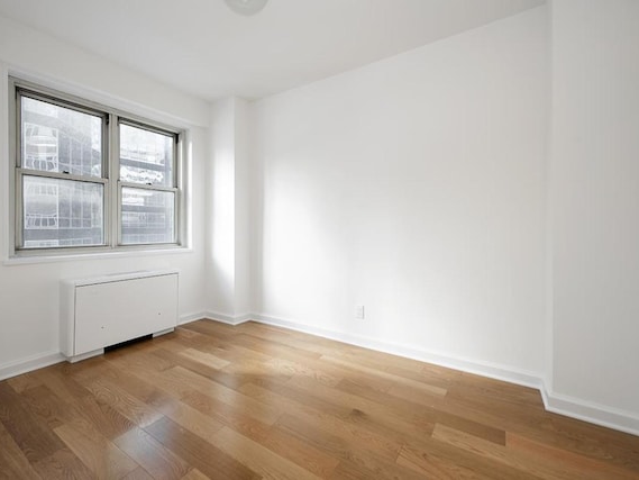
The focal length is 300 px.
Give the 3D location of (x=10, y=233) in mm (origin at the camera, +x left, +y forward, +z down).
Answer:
(2470, 2270, -55)

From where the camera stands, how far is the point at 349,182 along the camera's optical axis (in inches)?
118

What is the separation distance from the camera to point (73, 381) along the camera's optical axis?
2.13m

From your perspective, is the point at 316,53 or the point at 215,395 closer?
the point at 215,395

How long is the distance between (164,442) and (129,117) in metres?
3.07

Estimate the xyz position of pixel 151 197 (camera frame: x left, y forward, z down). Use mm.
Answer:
(1960, 3364, -497)

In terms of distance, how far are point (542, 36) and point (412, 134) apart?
3.37ft

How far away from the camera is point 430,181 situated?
257cm

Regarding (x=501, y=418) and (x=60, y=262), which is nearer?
(x=501, y=418)

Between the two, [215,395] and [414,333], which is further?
[414,333]

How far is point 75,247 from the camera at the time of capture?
2.70m

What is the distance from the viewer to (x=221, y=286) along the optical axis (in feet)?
12.0

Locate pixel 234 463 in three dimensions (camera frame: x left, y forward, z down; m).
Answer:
(0.42, 1.42, 1.08)

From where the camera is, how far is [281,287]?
3.48 m

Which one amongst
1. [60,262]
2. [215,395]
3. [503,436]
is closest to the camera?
[503,436]

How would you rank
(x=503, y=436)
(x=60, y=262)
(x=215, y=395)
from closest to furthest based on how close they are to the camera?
(x=503, y=436) → (x=215, y=395) → (x=60, y=262)

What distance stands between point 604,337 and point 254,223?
3217 millimetres

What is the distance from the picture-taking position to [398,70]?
271 centimetres

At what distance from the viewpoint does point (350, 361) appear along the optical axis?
261cm

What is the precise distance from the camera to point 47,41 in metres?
2.34

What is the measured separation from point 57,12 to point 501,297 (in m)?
3.93

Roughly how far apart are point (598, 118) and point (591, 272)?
2.97ft

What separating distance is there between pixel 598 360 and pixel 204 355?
282 centimetres
